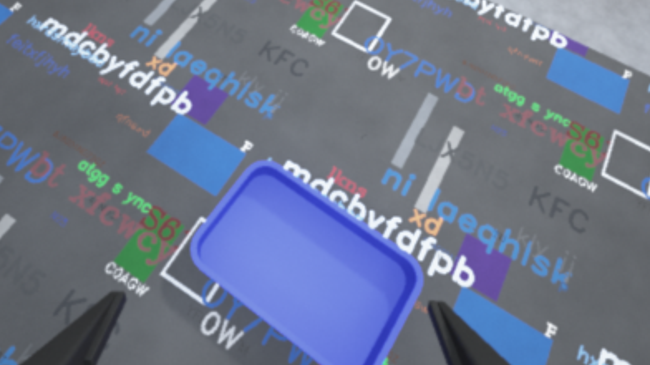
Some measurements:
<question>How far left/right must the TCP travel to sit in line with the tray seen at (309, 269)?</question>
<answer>Right: 0.016 m.</answer>
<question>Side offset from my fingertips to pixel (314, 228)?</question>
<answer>Right: 0.019 m.</answer>
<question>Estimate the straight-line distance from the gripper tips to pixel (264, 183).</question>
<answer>Roughly 0.097 m.</answer>
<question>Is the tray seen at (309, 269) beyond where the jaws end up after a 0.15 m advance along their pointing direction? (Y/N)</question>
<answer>N.</answer>
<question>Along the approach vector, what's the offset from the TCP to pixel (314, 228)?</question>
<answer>Roughly 0.079 m.</answer>
